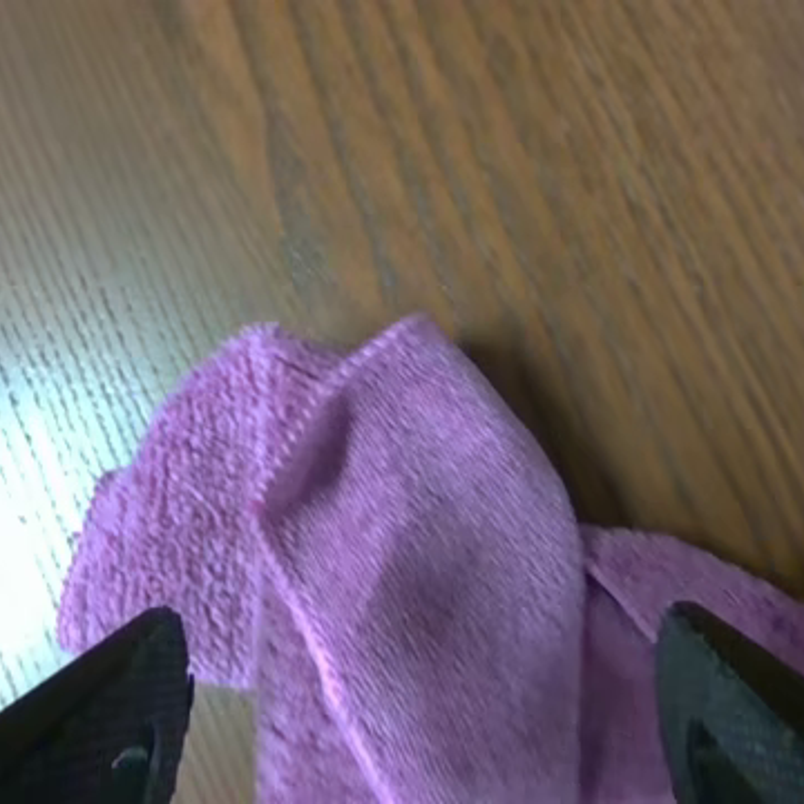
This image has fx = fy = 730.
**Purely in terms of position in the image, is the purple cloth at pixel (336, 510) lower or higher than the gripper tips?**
higher

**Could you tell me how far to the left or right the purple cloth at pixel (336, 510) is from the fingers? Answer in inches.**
0.6 inches left

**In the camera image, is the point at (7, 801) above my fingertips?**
no

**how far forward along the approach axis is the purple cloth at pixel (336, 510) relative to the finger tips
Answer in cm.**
4.5 centimeters

